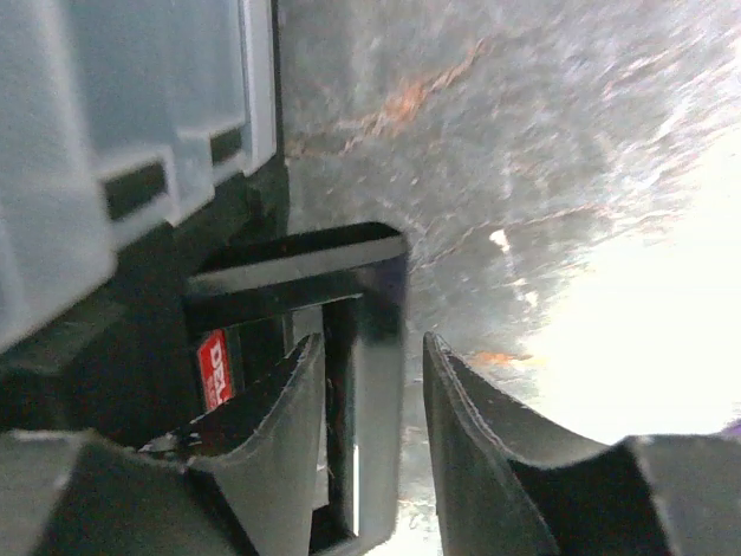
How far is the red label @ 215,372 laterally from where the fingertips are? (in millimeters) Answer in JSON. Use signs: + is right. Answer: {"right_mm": -41}
